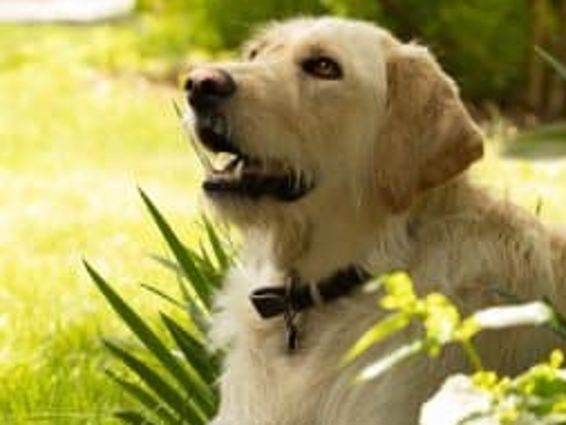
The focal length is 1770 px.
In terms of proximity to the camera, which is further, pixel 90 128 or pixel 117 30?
pixel 117 30

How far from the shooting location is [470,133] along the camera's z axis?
3.59 metres

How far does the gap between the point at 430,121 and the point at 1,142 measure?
6376 millimetres

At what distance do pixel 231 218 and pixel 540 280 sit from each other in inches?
25.1

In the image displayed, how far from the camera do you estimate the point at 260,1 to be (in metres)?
11.4

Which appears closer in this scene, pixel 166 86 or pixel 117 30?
pixel 166 86

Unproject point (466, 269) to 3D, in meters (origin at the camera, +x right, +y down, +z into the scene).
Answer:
(0.37, 0.11, 3.56)

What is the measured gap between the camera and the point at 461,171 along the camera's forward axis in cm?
362

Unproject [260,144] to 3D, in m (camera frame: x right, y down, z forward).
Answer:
(-0.04, -0.14, 3.53)

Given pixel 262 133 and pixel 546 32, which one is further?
pixel 546 32

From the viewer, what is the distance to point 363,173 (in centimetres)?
359

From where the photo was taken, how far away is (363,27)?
3744 millimetres

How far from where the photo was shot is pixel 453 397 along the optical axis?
2.55 m

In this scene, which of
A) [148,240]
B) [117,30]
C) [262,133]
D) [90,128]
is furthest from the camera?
[117,30]

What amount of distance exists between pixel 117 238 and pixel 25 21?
1273 cm

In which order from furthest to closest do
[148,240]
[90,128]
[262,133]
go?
[90,128] → [148,240] → [262,133]

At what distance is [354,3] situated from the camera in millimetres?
11290

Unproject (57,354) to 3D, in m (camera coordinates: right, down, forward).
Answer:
(-0.66, 0.42, 5.20)

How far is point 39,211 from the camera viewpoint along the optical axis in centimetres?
755

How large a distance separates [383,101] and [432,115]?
0.11 meters

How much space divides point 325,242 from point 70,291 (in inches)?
99.5

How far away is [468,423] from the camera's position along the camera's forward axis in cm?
239

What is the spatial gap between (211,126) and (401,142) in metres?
0.39
